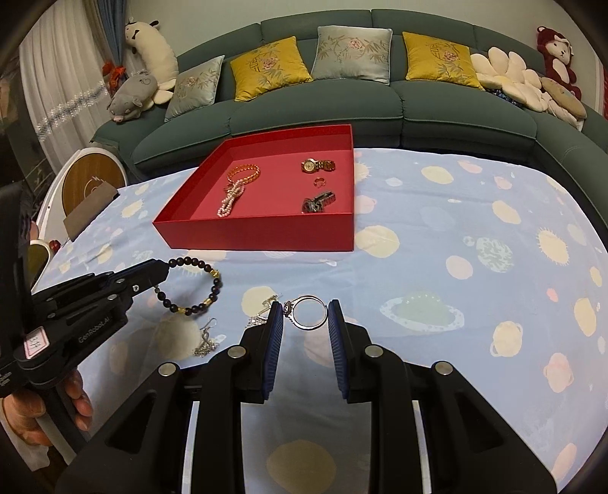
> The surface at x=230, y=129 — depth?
87.1cm
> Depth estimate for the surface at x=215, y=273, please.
23.3cm
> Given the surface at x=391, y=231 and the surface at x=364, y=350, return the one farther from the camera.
The surface at x=391, y=231
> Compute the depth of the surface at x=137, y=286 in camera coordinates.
13.6cm
